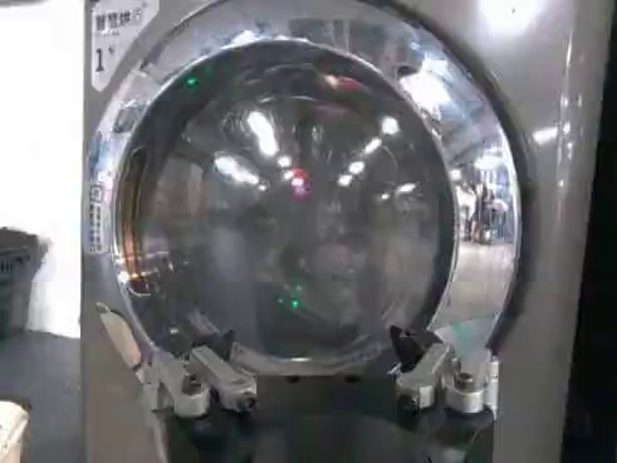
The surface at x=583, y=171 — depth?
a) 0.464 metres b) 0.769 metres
a)

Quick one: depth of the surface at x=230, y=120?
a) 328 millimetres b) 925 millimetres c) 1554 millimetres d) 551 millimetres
d)

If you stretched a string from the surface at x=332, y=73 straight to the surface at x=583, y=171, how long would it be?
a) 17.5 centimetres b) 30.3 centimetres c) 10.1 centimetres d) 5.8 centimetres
b)

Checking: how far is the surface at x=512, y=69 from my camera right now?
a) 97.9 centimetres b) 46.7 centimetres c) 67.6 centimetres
b)

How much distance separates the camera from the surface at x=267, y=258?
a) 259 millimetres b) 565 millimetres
b)

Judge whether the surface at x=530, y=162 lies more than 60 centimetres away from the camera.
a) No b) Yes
a)

